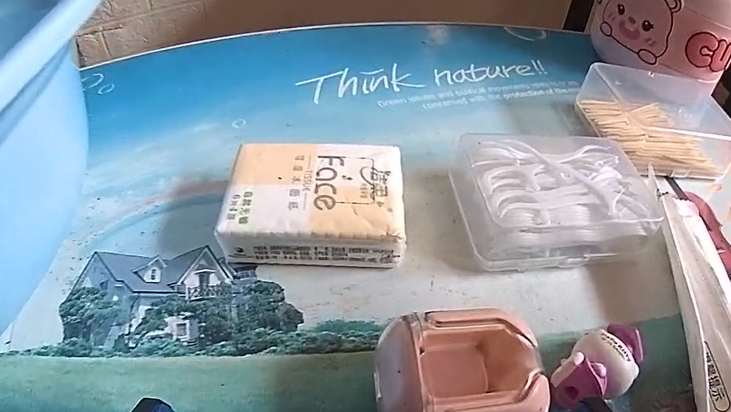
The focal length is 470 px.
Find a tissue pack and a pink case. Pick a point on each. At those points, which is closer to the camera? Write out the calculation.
Tissue pack: at (316, 206), depth ≈ 15.3 cm
Pink case: at (464, 382), depth ≈ 11.6 cm
Compare the depths: 11.6 < 15.3
Closer to the camera: pink case
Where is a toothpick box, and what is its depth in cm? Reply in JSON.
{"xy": [652, 117], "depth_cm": 22.1}
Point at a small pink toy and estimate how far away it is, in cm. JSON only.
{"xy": [599, 370], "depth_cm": 12.3}
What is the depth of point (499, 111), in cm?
22.9
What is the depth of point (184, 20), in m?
0.690
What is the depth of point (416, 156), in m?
0.204
